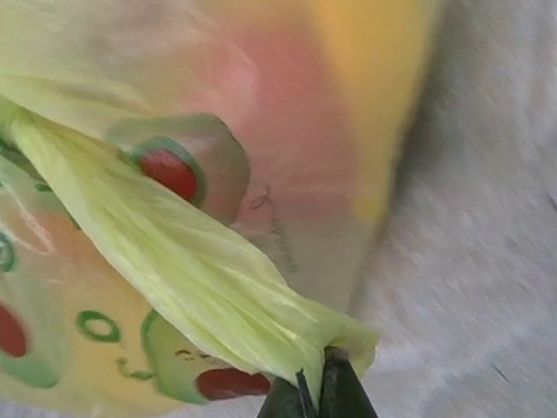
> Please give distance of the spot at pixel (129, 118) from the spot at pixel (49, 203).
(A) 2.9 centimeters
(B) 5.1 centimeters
(A) 2.9 centimeters
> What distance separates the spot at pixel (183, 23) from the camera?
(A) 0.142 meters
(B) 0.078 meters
(A) 0.142 meters
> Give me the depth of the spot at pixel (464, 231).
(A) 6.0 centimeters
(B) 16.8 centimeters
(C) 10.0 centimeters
(B) 16.8 centimeters
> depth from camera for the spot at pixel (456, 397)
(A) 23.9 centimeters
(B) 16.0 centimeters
(B) 16.0 centimeters
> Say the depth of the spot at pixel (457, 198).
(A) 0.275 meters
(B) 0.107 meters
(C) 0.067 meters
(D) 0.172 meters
(D) 0.172 meters
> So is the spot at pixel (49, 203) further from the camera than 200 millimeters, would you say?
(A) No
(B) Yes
(A) No
